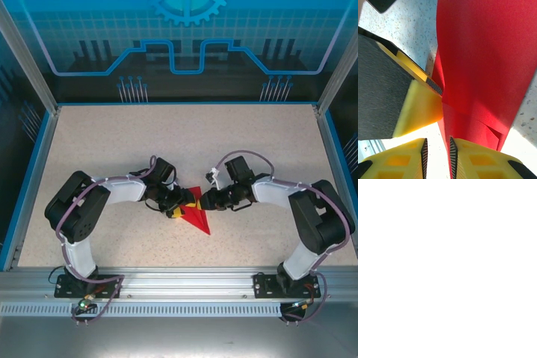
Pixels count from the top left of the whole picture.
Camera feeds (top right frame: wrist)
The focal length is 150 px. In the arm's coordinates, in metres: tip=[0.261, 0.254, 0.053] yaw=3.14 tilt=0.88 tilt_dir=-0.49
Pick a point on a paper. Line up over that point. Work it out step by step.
Paper: pixel (488, 56)
Going straight down, the gripper lands at: (478, 127)
Error right in the picture: about 0.009 m
Error up in the picture: about 0.059 m
Picture right, in the arm's axes = (cos(yaw), sin(yaw)) = (cos(3.14), sin(3.14)) = (-1.000, 0.002)
Picture up, in the arm's axes = (-sin(yaw), cos(yaw)) = (-0.002, -1.000)
Move = error right * picture right + error up * picture up = 0.009 * (-1.000, 0.002) + 0.059 * (-0.002, -1.000) = (-0.009, -0.059) m
Goal = tip + move = (0.261, 0.254) + (-0.009, -0.059) = (0.252, 0.195) m
Distance to move = sqrt((-0.009)^2 + (-0.059)^2) = 0.060 m
Already lined up (within 0.02 m)? 0.060 >= 0.02, so no
